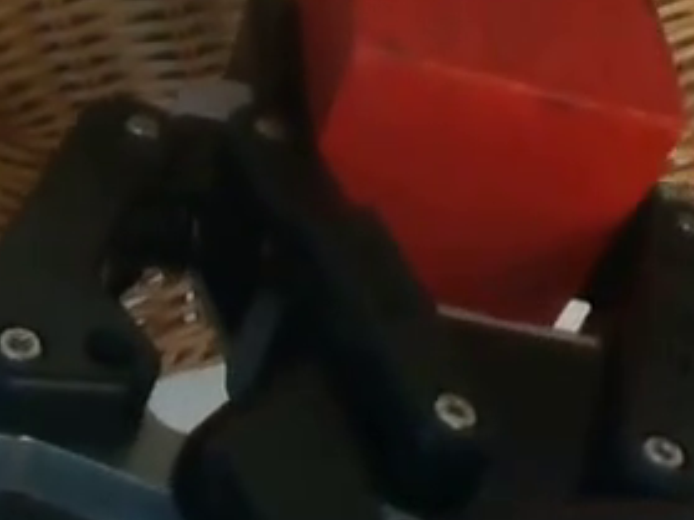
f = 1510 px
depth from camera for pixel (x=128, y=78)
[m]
0.344 m
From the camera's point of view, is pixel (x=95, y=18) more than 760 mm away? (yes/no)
No
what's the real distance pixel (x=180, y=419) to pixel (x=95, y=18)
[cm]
13.2 cm
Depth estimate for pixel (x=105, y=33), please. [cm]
33.7 cm
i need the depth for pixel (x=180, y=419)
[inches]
16.6 in
